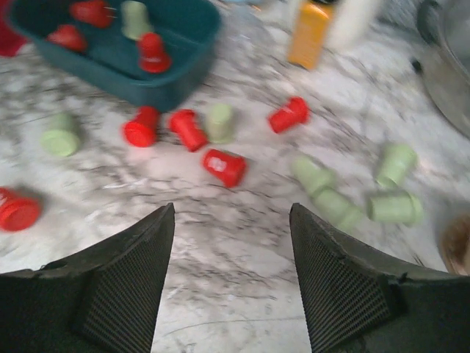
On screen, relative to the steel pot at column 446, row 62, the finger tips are lower.
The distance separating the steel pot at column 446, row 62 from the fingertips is 349 mm.
